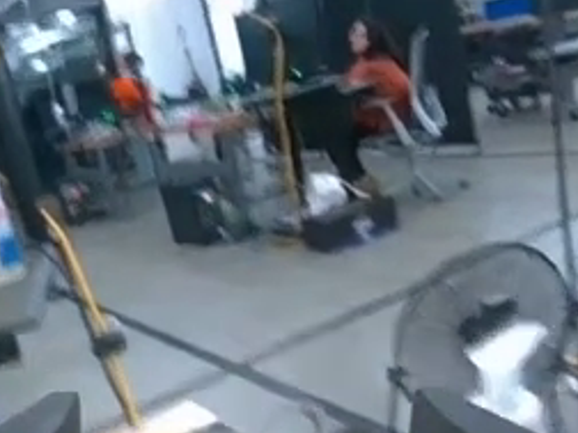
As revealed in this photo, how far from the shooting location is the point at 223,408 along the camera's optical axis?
2.80m

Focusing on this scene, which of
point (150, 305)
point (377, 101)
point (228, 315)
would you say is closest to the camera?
point (228, 315)

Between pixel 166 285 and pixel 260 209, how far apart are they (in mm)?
986

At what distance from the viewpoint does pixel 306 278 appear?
4152 mm

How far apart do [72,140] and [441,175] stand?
2833 mm

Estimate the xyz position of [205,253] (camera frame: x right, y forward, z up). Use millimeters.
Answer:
(-600, 5214, -262)

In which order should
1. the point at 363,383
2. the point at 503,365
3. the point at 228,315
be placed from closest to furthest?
the point at 503,365 → the point at 363,383 → the point at 228,315

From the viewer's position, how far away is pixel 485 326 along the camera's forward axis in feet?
7.03

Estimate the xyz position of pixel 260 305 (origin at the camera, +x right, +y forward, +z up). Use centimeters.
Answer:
(-15.9, 388.3, -47.0)

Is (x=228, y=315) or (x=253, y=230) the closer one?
(x=228, y=315)

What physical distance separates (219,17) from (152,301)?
7.766ft

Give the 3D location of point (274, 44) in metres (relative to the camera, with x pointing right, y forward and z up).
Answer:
(-0.122, 5.111, 1.128)

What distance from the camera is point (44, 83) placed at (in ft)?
18.63

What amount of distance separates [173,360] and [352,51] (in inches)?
101.70

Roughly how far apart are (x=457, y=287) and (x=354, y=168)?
3.04m

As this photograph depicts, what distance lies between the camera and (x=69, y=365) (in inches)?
136.02

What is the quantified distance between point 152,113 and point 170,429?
16.997ft

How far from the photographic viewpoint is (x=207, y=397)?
2.92 metres

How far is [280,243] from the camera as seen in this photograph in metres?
4.97

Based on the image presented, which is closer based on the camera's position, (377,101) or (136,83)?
(377,101)

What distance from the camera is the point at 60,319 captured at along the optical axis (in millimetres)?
4152

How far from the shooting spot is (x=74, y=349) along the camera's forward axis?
11.983ft

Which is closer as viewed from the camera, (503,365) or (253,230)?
(503,365)
